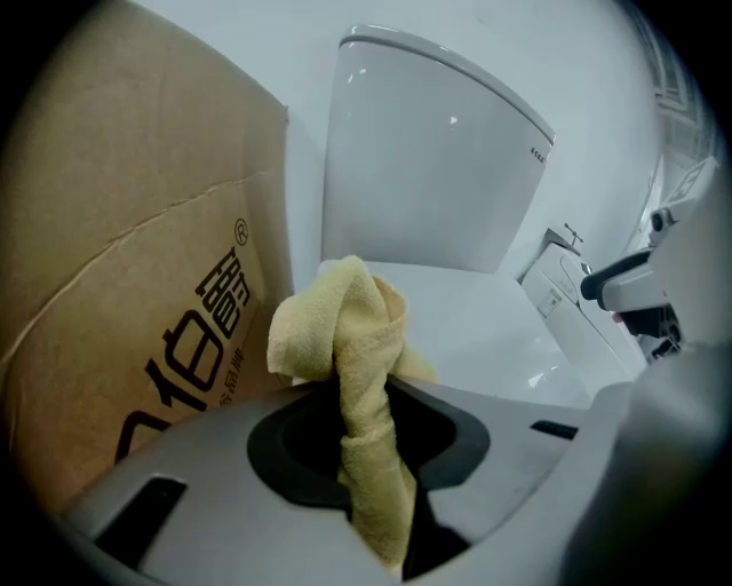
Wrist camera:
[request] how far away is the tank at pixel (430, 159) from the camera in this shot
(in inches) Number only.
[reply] 7.0
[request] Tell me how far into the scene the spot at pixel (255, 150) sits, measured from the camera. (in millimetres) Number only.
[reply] 166
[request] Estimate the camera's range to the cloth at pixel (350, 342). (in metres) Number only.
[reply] 0.086
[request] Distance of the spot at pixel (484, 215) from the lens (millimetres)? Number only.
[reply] 231
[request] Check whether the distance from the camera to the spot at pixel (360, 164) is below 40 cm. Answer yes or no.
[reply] yes
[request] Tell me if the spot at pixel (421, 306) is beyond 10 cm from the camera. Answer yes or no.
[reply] yes
